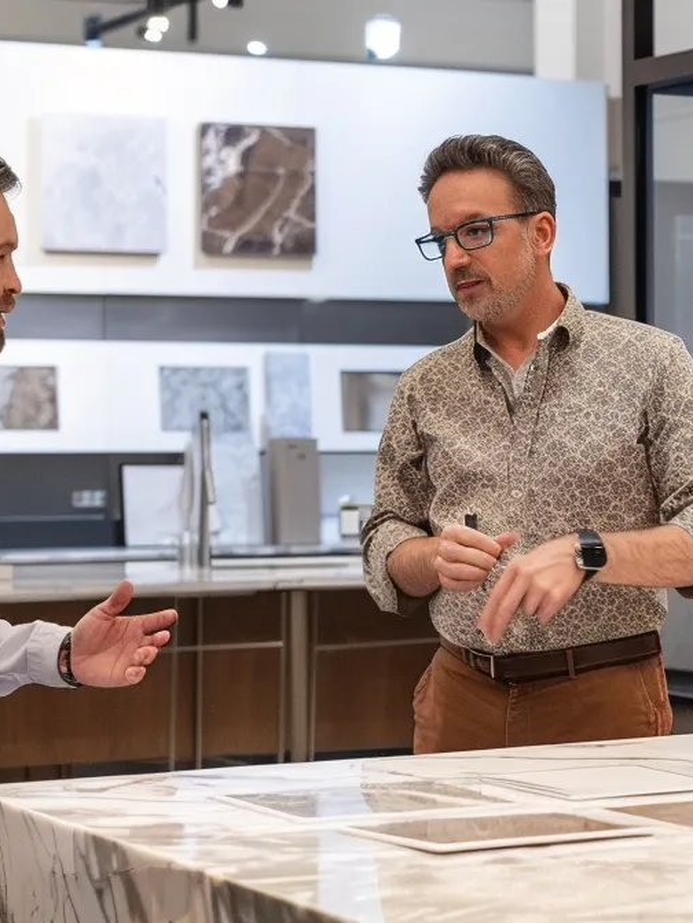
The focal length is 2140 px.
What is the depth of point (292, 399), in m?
7.047
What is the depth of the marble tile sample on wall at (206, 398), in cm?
691.0
